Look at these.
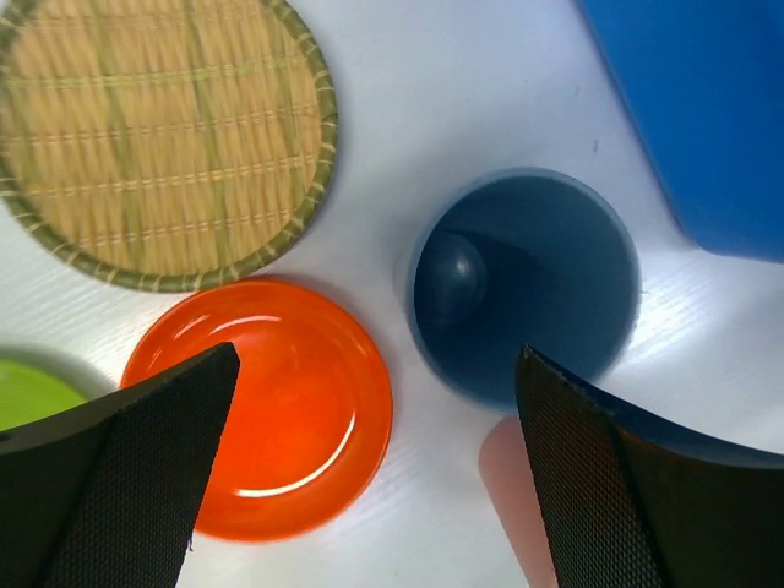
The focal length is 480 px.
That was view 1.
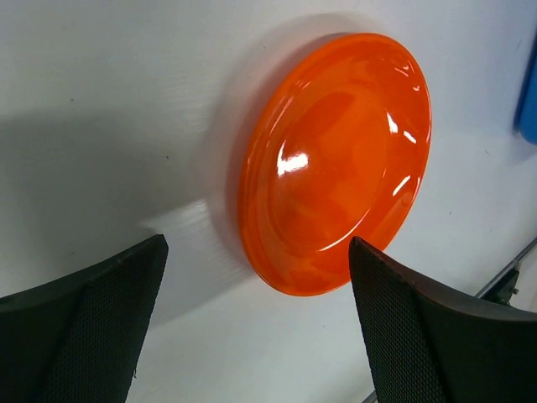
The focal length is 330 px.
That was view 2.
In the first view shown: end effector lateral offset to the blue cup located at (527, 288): Right by 0.07 m.
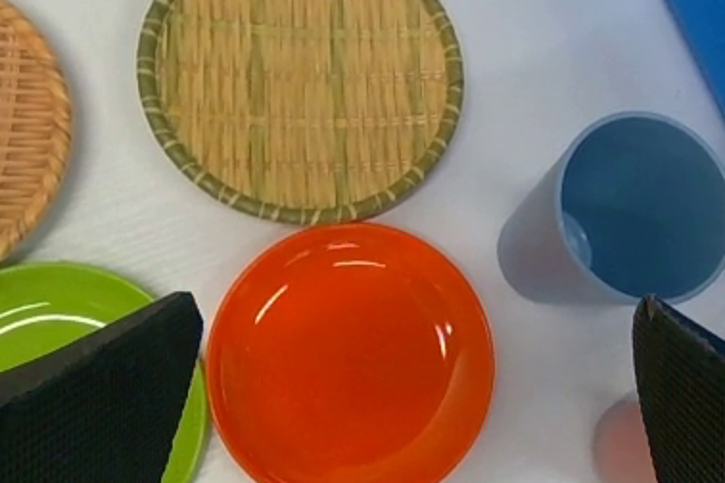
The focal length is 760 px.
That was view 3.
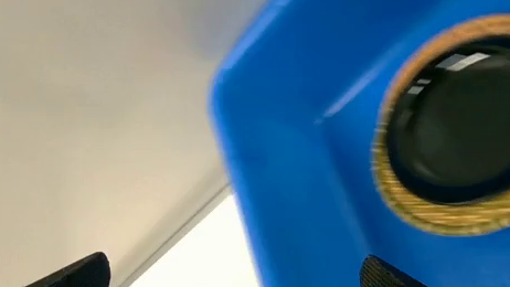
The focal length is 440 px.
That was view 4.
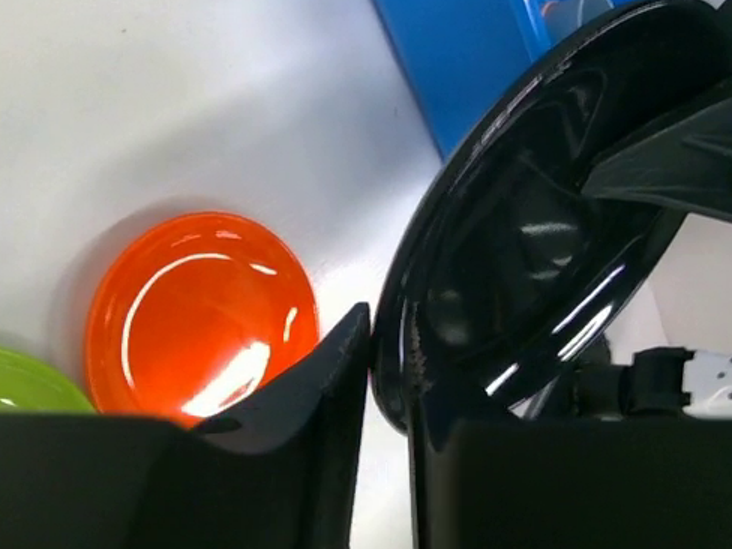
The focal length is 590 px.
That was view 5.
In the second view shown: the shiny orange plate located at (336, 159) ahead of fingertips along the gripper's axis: 0.06 m.
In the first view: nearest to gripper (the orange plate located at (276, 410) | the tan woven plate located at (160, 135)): The orange plate.
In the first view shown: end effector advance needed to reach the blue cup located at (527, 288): 0.08 m.
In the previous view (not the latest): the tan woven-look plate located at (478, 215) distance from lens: 0.34 m.
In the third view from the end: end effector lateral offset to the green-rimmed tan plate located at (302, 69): Left by 0.08 m.
